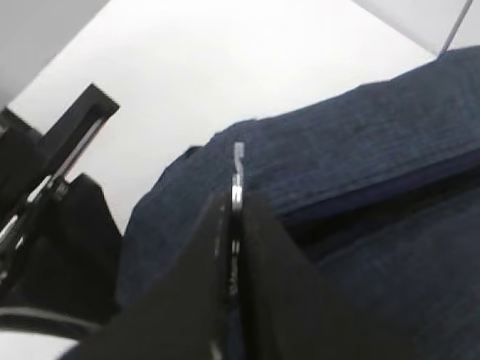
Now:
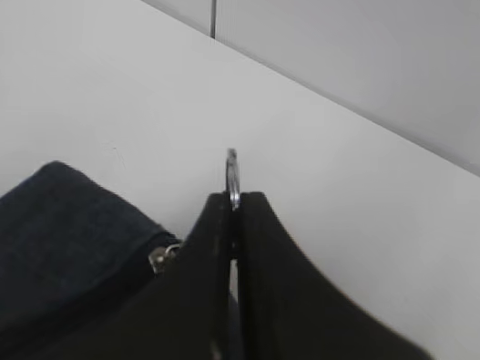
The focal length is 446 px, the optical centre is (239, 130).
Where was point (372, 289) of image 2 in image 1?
out of view
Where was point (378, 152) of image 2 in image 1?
out of view
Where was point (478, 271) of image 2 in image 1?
out of view
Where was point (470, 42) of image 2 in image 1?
out of view
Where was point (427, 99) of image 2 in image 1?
out of view
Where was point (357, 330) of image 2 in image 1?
on the gripper
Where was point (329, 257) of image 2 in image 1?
out of view
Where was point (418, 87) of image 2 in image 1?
out of view
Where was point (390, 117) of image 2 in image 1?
out of view
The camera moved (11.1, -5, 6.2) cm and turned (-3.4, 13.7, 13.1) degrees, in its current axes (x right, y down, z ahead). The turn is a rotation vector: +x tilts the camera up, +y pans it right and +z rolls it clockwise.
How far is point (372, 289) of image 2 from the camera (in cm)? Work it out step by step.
Same point in image 1: out of view, so can't triangulate
Estimated depth ≈ 30.3 cm
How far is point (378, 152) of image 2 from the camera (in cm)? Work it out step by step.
Same point in image 1: out of view, so can't triangulate
Estimated depth ≈ 38.5 cm
